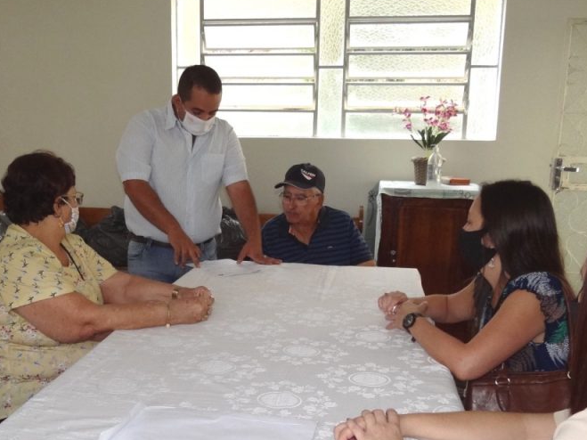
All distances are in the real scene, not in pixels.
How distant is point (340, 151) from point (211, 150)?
2.21m

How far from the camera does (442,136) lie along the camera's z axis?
15.2 feet

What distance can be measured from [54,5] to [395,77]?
9.24 feet

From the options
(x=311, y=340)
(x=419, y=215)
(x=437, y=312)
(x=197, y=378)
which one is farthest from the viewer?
(x=419, y=215)

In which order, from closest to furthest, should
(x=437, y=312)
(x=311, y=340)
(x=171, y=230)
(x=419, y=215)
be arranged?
(x=311, y=340)
(x=437, y=312)
(x=171, y=230)
(x=419, y=215)

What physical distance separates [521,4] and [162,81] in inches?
108

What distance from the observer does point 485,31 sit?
4.87 metres

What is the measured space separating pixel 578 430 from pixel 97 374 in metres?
0.94

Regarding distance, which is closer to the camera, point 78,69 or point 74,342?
point 74,342

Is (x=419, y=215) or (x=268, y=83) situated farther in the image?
(x=268, y=83)

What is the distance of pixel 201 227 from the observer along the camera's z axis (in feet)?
9.43

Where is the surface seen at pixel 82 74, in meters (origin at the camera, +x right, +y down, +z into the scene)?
(-1.75, -1.21, 5.06)

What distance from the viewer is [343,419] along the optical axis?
1172 mm

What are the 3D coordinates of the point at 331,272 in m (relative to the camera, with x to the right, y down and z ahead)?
(0.15, 0.20, 2.45)

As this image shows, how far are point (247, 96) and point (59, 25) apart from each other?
1.65 m

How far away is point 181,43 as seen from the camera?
5114mm

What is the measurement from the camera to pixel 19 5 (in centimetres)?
503

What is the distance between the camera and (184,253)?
2.44m

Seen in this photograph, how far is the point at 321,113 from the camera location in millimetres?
5075

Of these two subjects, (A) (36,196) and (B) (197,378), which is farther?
(A) (36,196)

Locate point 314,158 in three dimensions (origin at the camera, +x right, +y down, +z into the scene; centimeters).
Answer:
(16, -49, 501)

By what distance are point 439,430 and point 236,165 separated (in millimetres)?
2066

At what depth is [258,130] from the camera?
5.17 metres
